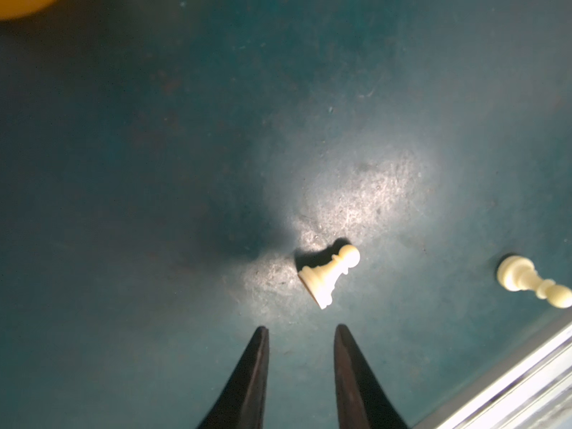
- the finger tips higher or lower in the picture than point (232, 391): higher
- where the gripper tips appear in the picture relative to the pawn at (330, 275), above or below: below
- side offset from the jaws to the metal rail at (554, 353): 19.2 centimetres right
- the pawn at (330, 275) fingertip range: 3.7 centimetres
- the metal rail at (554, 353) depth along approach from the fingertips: 5.3 centimetres
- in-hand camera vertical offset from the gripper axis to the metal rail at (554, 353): 8.5 centimetres down
